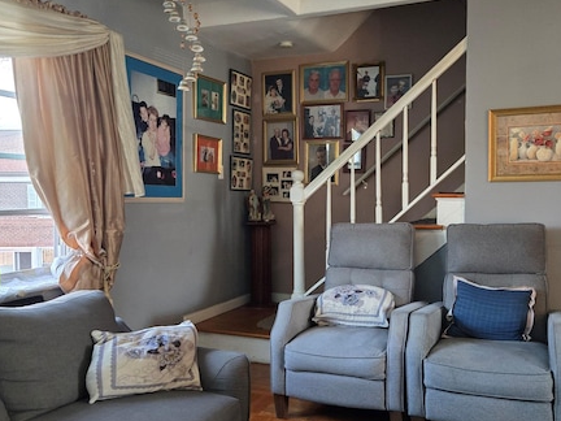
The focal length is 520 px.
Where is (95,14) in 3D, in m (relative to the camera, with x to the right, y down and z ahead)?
(-1.08, -1.14, 3.14)

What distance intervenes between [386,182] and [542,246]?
1.82 metres

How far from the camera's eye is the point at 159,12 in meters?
3.62

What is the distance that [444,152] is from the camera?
4.19m

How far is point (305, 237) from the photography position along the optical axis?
4726 millimetres

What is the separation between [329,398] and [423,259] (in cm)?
112

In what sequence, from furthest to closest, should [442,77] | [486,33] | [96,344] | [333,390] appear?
[442,77] → [486,33] → [333,390] → [96,344]

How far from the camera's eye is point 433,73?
10.7 ft

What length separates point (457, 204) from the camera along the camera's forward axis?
321 centimetres

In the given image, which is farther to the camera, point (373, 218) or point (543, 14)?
point (373, 218)

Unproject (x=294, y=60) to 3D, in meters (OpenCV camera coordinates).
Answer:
(0.13, -1.35, 4.71)

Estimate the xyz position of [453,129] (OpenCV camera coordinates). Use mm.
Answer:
(1409, -659, 4131)

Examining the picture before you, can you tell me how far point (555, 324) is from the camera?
219cm

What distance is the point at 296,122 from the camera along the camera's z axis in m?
4.71

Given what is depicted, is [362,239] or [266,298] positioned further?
[266,298]

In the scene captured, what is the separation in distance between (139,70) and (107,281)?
4.51 feet

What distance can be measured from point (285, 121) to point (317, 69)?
54cm

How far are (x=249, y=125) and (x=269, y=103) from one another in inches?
10.6

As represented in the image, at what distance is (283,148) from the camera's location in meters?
4.75

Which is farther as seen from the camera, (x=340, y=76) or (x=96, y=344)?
(x=340, y=76)

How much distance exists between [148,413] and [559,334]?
1691 mm

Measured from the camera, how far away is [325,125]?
461cm

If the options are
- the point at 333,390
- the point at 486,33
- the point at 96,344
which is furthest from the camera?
the point at 486,33
